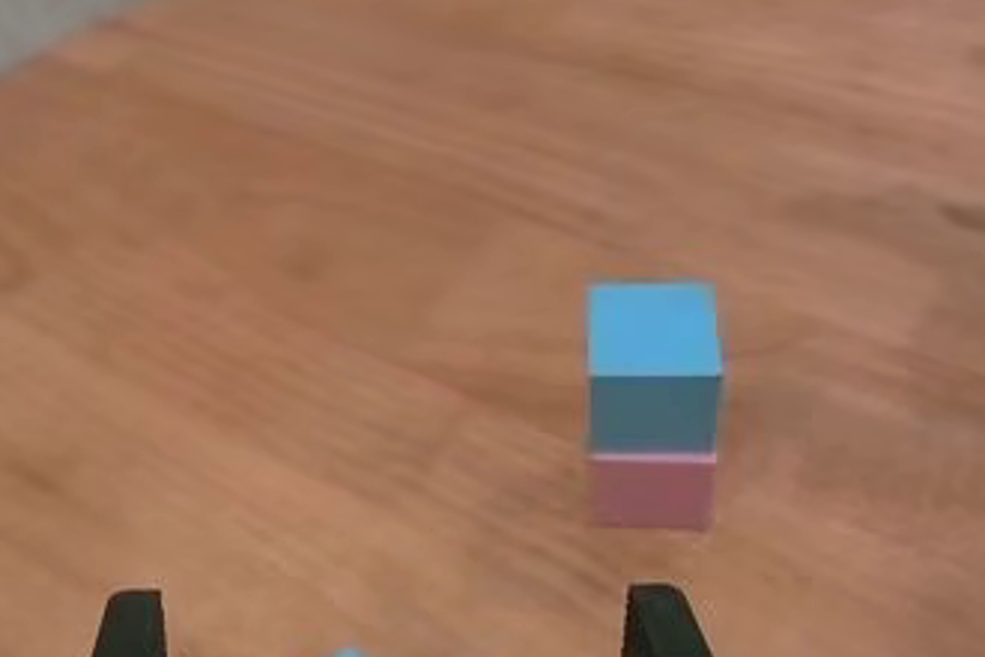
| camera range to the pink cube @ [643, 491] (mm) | 298 |
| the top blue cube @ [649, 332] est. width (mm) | 29 |
